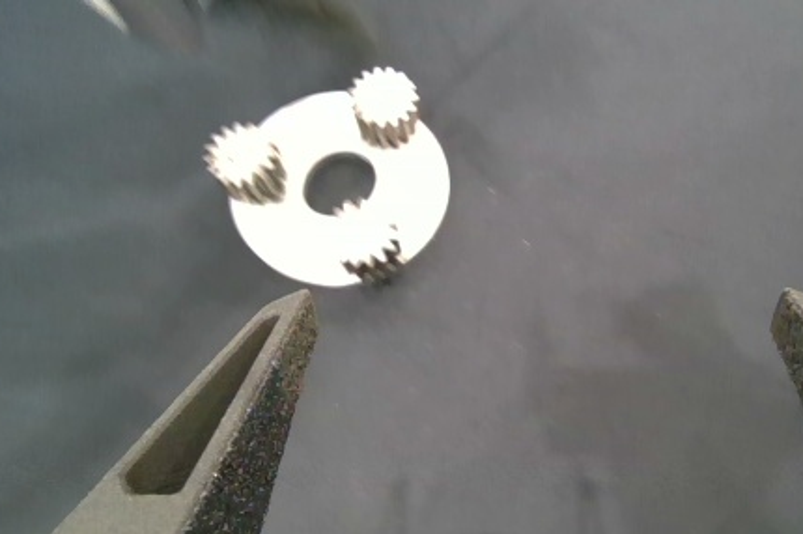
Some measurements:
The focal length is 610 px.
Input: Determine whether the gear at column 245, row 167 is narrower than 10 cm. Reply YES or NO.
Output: YES.
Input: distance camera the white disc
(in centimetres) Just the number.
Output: 38.5
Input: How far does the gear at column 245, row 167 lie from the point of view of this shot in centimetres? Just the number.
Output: 37.1
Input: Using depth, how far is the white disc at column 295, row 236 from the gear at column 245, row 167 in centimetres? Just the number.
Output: 5.0
